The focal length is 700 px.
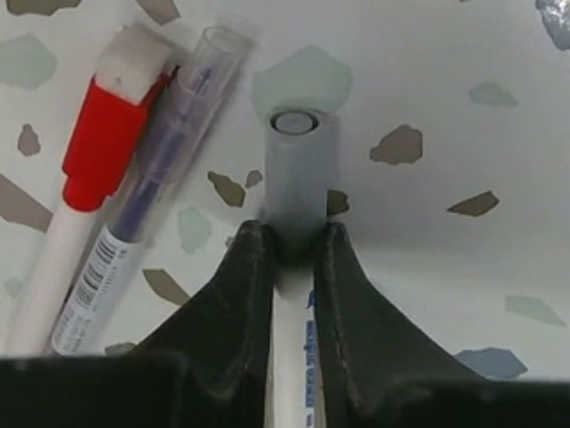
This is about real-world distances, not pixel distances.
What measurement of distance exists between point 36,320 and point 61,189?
0.04 metres

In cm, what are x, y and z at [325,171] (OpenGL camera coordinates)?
(0.8, 0.9, -13.9)

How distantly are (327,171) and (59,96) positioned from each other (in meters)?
0.06

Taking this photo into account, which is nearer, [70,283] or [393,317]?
[393,317]

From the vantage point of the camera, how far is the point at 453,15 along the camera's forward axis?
4.53 inches

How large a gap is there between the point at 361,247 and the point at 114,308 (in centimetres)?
6.8

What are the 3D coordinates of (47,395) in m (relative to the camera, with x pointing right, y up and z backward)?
(-0.011, -0.009, -0.035)

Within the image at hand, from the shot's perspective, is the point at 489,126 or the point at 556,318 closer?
the point at 489,126

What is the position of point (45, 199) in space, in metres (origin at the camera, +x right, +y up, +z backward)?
(-0.055, 0.003, -0.161)

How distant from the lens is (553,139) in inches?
5.02

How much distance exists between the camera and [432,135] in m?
0.13

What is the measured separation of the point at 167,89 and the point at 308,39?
0.03 meters

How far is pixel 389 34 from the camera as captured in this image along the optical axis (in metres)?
0.12

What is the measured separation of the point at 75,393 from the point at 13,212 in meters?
0.14

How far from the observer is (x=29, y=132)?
0.15 meters

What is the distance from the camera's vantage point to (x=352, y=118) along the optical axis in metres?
0.13

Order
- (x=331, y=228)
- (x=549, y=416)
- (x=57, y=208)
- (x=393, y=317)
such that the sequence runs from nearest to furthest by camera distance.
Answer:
(x=549, y=416) < (x=393, y=317) < (x=331, y=228) < (x=57, y=208)

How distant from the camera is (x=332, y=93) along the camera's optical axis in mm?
129

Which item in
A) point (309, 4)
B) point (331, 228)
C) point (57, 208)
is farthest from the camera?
point (57, 208)

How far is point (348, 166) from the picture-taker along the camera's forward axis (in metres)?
0.14

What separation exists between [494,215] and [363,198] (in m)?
0.03

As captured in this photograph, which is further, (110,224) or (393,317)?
(110,224)

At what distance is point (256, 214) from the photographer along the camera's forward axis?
152 millimetres
